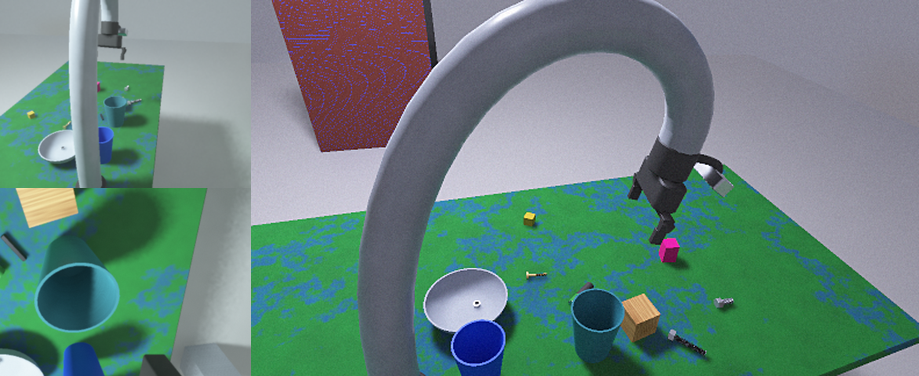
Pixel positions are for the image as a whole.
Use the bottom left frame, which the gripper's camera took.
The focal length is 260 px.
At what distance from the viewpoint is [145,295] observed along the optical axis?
1.405ft

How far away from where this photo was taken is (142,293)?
1.392 ft

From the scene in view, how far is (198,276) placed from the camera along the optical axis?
155.9cm

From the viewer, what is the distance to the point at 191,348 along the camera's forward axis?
1840mm

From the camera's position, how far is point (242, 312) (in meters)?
1.800

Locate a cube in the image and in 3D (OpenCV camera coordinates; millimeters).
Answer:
(45,189), at (-79, -92, 251)

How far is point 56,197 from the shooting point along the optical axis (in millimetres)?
259

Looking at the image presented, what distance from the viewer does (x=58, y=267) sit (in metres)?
0.244

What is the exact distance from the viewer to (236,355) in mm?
2035

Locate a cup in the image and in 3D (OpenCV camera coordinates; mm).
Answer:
[74, 287], at (-70, 8, 348)
